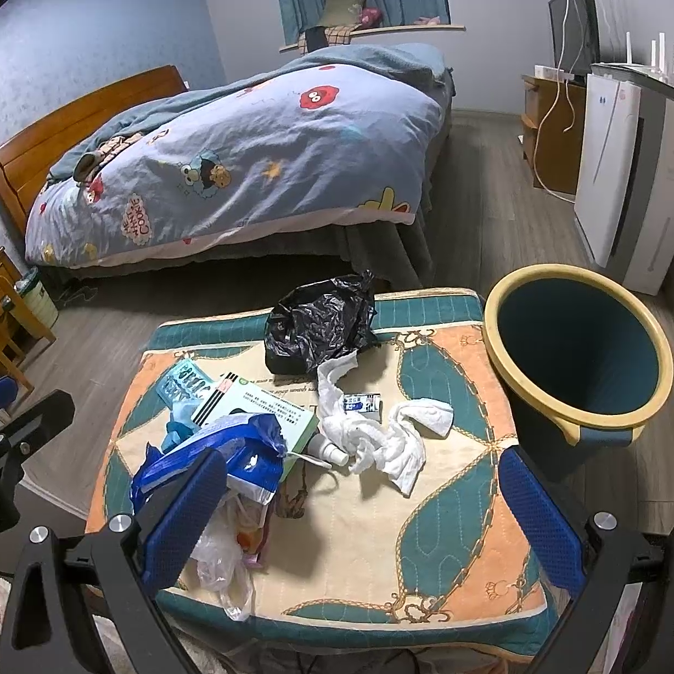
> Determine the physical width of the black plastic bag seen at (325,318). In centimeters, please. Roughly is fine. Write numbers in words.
Thirteen centimetres.
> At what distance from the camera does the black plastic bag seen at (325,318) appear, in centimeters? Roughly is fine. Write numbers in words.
Thirty-eight centimetres.
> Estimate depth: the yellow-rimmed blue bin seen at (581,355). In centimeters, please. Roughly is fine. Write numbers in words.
Forty-seven centimetres.
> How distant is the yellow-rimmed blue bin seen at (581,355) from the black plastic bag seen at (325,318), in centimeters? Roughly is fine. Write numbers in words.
Forty-one centimetres.
